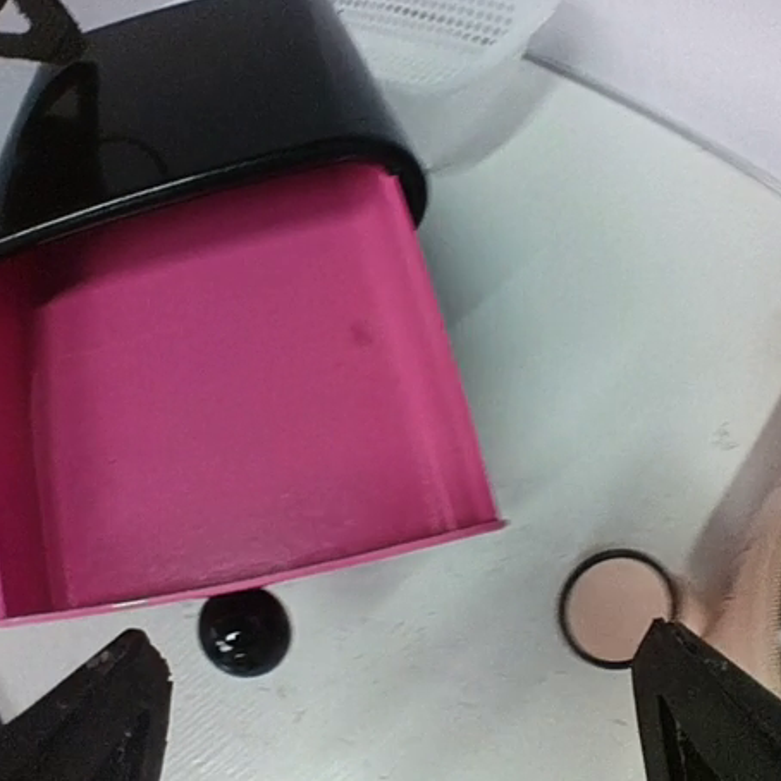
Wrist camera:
Without moving the gripper, would the pulled-out pink drawer at 226,403 need to be moved left to get in line with it?
A: Yes
B: No
-> B: No
Is the pulled-out pink drawer at 226,403 sitting left or right of the luggage wheel in the photo?
A: right
B: left
-> B: left
If we drive the gripper forward 51 mm, do the fingertips stop short of the point where they'd be even with the luggage wheel?
A: Yes
B: No
-> A: Yes
